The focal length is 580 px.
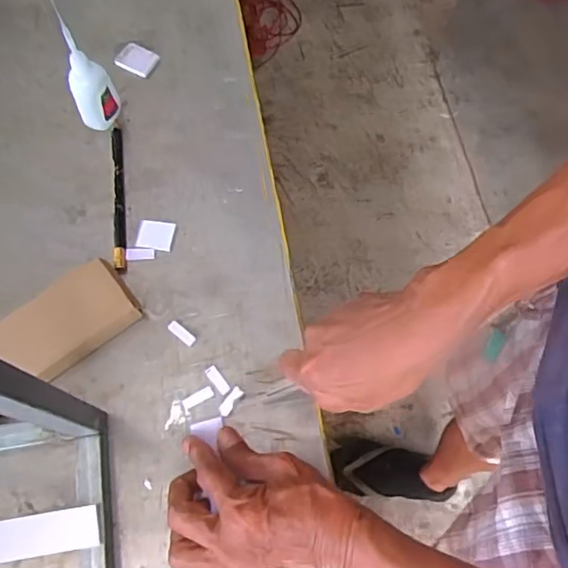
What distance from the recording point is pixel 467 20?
62.06 inches

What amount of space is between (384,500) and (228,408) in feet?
2.560

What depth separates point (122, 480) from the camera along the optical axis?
44.8 centimetres

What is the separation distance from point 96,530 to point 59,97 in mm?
405

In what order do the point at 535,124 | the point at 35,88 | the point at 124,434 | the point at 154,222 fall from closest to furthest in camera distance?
1. the point at 124,434
2. the point at 154,222
3. the point at 35,88
4. the point at 535,124

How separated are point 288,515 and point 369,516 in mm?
55

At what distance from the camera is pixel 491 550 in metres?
0.481

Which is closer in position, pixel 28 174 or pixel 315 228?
pixel 28 174

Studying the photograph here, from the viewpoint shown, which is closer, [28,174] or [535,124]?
[28,174]

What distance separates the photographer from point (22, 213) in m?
0.521

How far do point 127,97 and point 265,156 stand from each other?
0.152 metres

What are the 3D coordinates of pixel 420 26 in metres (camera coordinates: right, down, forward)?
(0.371, -0.698, 1.580)

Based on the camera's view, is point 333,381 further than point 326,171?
No

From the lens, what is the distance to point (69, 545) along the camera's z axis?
41.0 centimetres

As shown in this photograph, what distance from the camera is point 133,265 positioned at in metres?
0.513

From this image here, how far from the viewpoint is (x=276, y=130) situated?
1450 mm

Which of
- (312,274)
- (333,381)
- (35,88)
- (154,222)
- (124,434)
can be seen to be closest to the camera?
(333,381)

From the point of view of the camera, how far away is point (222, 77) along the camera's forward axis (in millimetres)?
592

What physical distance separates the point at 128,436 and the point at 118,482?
3.5cm

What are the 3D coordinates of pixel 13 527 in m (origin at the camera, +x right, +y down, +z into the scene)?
(-0.192, 0.173, 0.414)

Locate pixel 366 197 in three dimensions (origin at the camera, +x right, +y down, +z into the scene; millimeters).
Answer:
(196, -205, 1378)

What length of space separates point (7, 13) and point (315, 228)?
83.3 cm

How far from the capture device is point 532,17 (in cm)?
158.2
